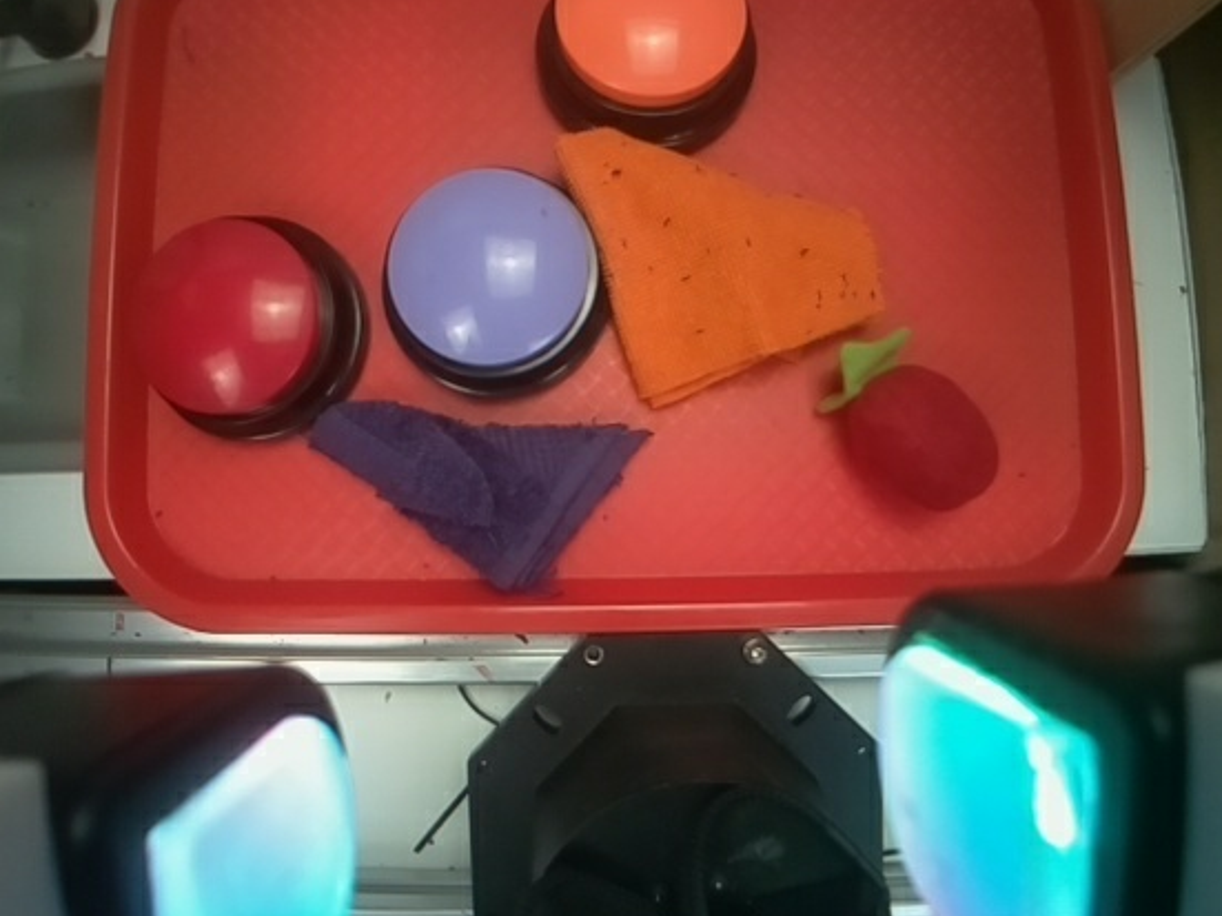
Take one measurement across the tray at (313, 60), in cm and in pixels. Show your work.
True size ≈ 42.4 cm
Edge pixels: (94, 269), (1127, 269)
Size in pixels = 1127 − 94 = 1033 px
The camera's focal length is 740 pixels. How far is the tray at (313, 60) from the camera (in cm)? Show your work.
Distance from the camera = focal length × true size ÷ size in pixels = 740 × 42.4 ÷ 1033 = 30.4 cm
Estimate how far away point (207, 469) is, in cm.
29.6
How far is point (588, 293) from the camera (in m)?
0.27
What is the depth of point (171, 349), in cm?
26.2
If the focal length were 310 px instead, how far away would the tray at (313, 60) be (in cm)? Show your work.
Distance from the camera = focal length × true size ÷ size in pixels = 310 × 42.4 ÷ 1033 = 12.7 cm
